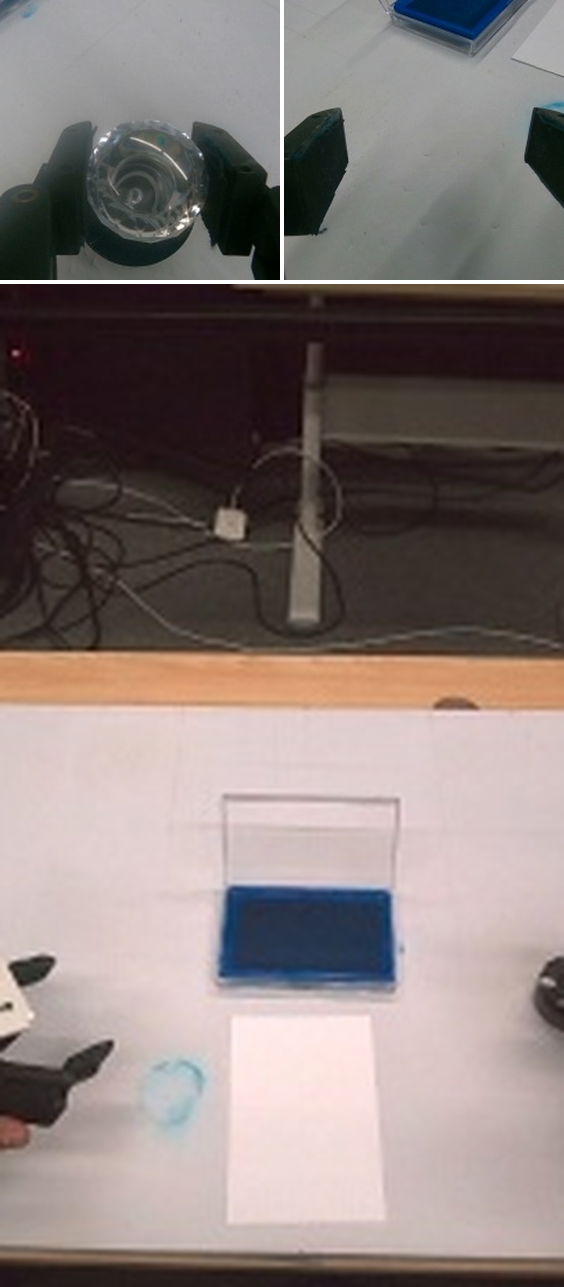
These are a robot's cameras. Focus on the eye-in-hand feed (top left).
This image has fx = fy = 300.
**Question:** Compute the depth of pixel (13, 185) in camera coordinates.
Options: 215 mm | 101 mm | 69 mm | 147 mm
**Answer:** 147 mm

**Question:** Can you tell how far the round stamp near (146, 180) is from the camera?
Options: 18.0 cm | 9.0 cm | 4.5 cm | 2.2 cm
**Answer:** 9.0 cm

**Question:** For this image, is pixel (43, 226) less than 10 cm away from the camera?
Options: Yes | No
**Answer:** Yes

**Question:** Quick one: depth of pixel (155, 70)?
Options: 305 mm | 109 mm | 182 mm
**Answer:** 182 mm

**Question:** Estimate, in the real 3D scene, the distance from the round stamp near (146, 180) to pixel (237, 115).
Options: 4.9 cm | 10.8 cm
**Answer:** 10.8 cm

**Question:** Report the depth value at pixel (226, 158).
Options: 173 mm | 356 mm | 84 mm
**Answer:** 84 mm

